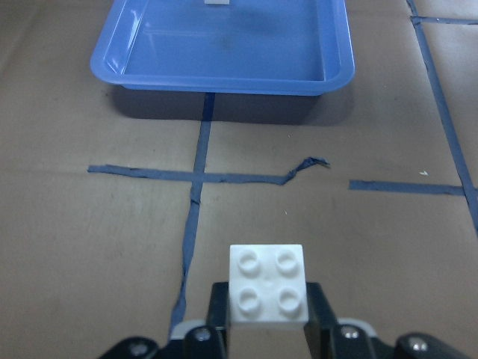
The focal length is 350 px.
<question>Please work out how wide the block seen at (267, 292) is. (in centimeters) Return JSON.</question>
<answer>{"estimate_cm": 3.1}</answer>
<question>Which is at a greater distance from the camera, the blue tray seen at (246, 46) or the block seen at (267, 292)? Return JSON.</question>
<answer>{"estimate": "blue tray"}</answer>
